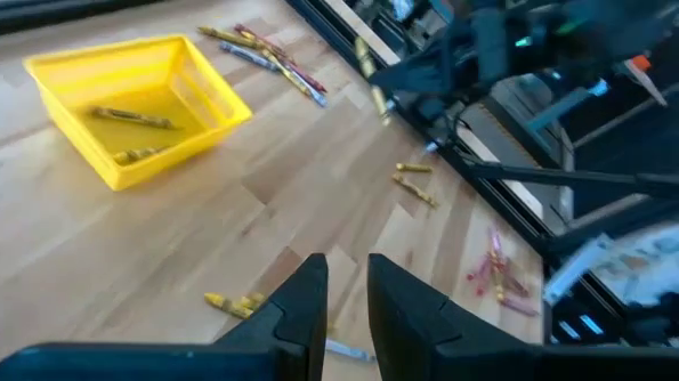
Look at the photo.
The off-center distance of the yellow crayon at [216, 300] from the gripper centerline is 9.7 centimeters to the left.
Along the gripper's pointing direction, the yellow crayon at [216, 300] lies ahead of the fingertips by 17.4 centimeters.
